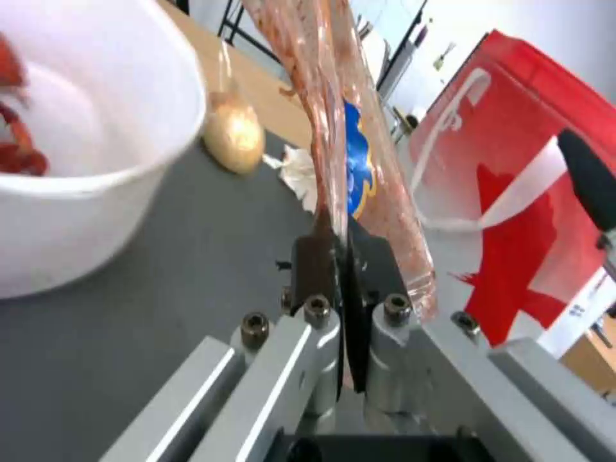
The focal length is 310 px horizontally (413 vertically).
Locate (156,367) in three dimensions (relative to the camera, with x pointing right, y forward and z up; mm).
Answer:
(-99, 203, -68)

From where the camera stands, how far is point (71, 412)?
0.539 ft

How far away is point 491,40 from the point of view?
359mm

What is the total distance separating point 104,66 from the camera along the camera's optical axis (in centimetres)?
26.8

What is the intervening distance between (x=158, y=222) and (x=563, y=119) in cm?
37.1

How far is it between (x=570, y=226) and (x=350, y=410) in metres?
0.247

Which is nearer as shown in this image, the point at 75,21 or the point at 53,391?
the point at 53,391

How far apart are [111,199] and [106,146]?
12.2cm

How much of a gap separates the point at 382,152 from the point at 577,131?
0.237m

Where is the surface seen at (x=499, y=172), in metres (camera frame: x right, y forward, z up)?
(0.196, 0.316, 0.044)

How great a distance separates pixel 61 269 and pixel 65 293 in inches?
0.78

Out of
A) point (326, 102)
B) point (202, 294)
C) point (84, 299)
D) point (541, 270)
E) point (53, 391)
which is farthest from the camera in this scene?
point (541, 270)

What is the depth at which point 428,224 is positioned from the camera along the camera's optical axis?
0.378 metres

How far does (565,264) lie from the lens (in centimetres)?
30.2

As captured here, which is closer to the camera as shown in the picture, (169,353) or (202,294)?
(169,353)

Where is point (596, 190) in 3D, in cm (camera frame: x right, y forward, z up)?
(19.9, 21.3, 2.0)

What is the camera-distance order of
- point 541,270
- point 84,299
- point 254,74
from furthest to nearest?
point 254,74
point 541,270
point 84,299

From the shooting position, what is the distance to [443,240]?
368 mm

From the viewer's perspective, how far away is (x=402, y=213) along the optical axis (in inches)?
6.80

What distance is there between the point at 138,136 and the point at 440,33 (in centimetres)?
388.4

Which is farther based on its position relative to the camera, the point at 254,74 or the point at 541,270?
the point at 254,74

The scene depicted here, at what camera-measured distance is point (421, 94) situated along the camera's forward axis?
12.077 ft

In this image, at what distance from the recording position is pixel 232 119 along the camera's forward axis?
1.176ft
